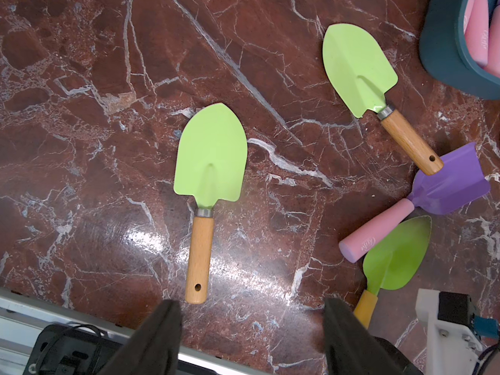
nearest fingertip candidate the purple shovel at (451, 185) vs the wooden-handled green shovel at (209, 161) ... the wooden-handled green shovel
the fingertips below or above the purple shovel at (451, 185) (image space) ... below
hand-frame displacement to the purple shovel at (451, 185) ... 25.3 cm to the right, 7.5 cm down, 21.4 cm forward
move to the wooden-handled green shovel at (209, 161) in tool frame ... 4.4 cm to the left, 3.1 cm down, 18.6 cm forward
